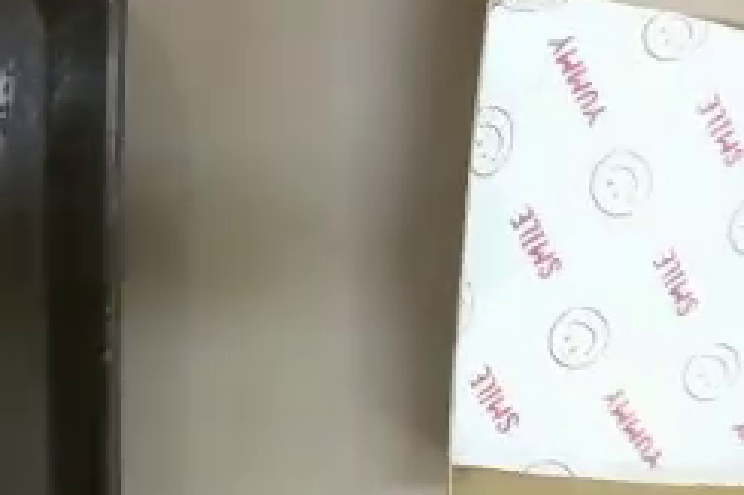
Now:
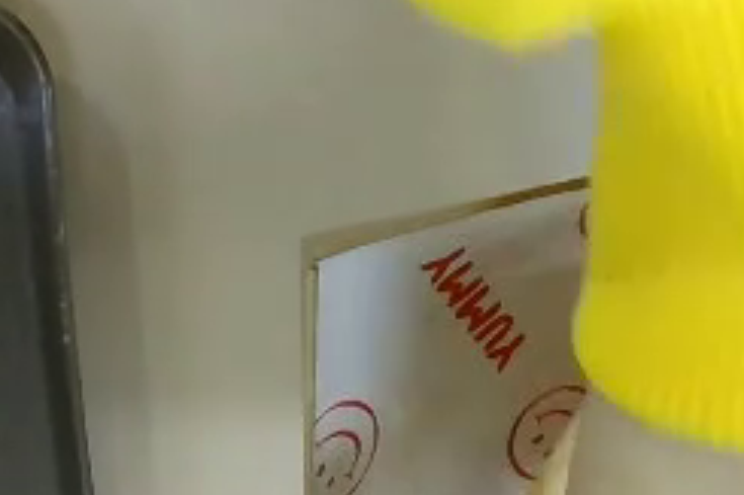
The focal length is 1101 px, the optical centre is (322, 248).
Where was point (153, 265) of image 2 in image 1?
[212, 260]
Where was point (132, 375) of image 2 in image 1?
[168, 406]
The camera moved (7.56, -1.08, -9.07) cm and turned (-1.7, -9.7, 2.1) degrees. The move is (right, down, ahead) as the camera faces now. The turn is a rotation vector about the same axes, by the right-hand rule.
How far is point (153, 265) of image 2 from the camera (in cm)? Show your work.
Match in image 1: (212, 260)
Lens distortion: small
Corrected for the turn = (212, 260) rotated by (1.7, 9.7, -2.1) degrees = (399, 228)
Disparity in x = 399 - 153 = 246 px
Pixels from centre = 399 - 322 = 77 px
Depth = (focal length · move right - pixels from centre · move ahead) / disparity = (1101 · 7.56 - 77 · (-9.07)) / 246 = (8323.56 - (-698.39)) / 246 = 9021.95 / 246 = 36.7 cm
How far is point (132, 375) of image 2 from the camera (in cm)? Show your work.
Match in image 1: (168, 406)
Lens distortion: small
Corrected for the turn = (168, 406) rotated by (1.7, 9.7, -2.1) degrees = (361, 374)
Disparity in x = 361 - 132 = 229 px
Pixels from centre = 361 - 322 = 39 px
Depth = (focal length · move right - pixels from centre · move ahead) / disparity = (1101 · 7.56 - 39 · (-9.07)) / 229 = (8323.56 - (-353.73)) / 229 = 8677.29 / 229 = 37.9 cm
